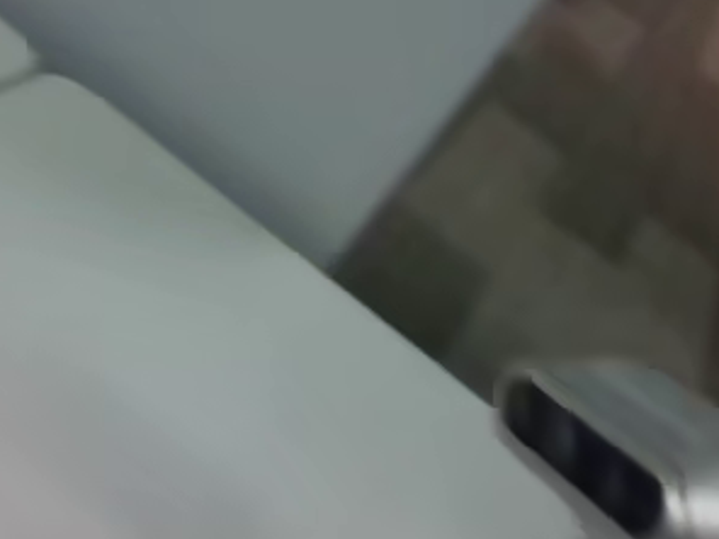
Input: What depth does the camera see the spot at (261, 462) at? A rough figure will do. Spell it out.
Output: Sixty-five centimetres
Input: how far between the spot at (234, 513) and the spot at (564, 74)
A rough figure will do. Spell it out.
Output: Three hundred thirty-nine centimetres
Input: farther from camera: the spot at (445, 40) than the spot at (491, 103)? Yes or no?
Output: No
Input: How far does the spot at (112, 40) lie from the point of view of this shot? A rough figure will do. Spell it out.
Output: Eighty-four centimetres
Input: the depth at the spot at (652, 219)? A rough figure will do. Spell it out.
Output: Three hundred forty centimetres
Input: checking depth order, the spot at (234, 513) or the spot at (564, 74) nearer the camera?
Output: The spot at (234, 513)
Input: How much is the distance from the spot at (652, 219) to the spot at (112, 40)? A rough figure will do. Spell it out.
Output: Two hundred sixty-eight centimetres
